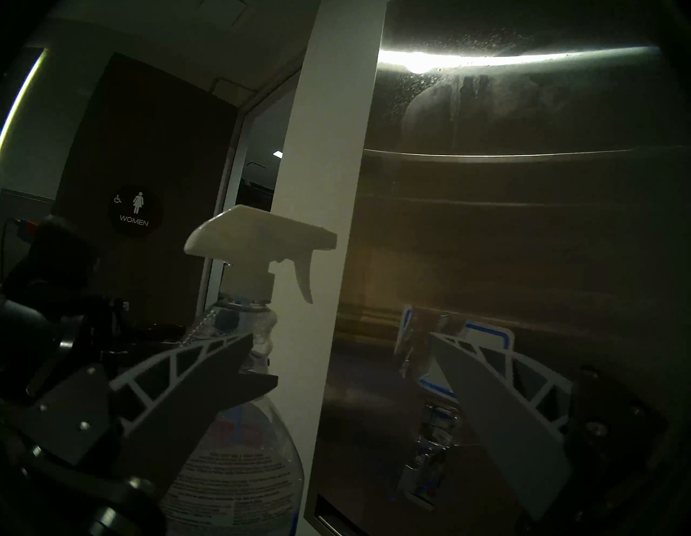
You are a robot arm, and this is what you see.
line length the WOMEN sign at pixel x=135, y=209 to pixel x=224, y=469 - 67 in
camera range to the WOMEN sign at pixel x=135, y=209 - 53 in
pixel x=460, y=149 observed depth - 8 in
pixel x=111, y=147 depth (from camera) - 47 in
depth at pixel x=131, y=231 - 53 in
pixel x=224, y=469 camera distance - 5 in
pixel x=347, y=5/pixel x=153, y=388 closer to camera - pixel x=153, y=388
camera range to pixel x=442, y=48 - 9 in
